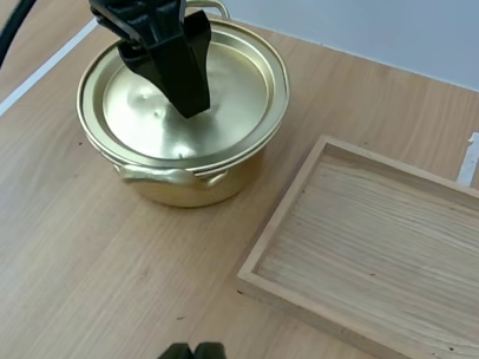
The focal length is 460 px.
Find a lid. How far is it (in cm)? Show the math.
Pixel: (130, 122)
Endpoints: (84, 128), (285, 76)
Apparent span = sqrt((285 - 84)**2 + (128 - 76)**2) = 208 px
True span ~ 16.6 cm
Distance from the camera = focal length * true span / apparent span = 460 * 16.6 / 208 = 36.7 cm
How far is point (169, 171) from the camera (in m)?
0.326
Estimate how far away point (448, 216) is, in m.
0.379
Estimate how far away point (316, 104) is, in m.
0.463
